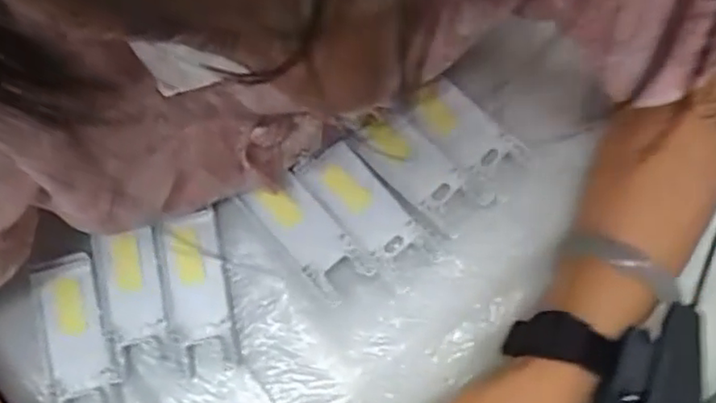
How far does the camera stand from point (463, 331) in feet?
1.321

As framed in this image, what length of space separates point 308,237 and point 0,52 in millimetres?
208

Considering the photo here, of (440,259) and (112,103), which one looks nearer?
(112,103)

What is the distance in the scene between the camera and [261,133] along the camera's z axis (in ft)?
1.130

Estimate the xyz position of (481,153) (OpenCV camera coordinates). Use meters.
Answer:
(0.082, -0.032, 0.420)

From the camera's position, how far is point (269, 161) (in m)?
0.374

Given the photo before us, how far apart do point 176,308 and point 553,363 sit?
0.227m

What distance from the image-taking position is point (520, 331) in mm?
339

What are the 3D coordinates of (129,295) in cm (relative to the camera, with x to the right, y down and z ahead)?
(-14.4, 5.9, 39.9)

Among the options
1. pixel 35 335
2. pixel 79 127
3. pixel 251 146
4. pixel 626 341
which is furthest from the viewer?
pixel 35 335

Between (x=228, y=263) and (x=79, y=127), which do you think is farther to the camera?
(x=228, y=263)

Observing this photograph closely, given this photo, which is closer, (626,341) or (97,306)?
(626,341)

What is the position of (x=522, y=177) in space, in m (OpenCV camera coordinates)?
(0.109, -0.016, 0.417)

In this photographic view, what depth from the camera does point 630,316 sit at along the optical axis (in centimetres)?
32.1

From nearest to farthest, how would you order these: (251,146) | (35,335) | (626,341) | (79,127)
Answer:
(79,127) → (626,341) → (251,146) → (35,335)

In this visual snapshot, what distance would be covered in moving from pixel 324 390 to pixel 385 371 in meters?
0.040

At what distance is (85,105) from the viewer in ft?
0.894

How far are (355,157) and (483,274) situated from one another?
4.43 inches

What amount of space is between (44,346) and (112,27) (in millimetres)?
220

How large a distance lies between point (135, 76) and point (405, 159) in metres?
0.185

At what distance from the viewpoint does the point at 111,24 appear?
0.890ft

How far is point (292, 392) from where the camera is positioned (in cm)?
38.6

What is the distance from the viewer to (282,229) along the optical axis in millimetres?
401
